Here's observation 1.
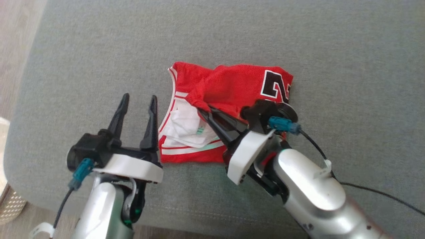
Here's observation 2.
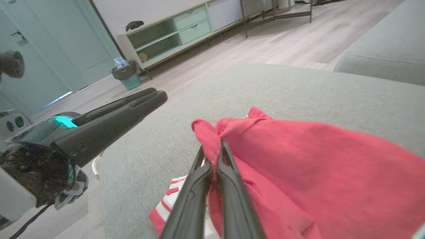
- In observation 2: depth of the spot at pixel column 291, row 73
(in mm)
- 351 mm
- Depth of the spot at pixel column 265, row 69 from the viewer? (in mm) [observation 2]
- 410 mm
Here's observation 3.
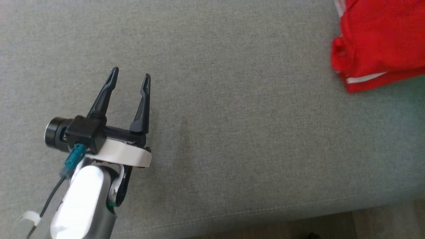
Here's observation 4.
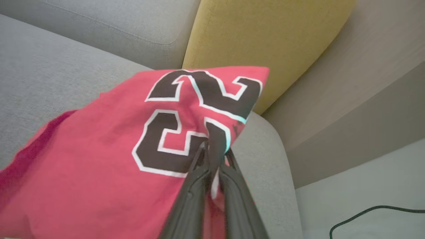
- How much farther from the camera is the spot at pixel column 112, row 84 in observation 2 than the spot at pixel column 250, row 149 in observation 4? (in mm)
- 1938 mm
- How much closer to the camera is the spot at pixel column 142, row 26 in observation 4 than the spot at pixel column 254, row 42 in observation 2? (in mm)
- 1330 mm
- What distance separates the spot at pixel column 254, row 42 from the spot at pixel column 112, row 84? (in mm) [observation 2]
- 1984 mm
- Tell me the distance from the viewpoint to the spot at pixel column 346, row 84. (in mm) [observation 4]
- 338 mm
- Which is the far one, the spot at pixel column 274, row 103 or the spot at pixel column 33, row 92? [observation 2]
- The spot at pixel column 33, row 92
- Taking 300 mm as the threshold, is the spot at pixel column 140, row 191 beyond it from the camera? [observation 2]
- No
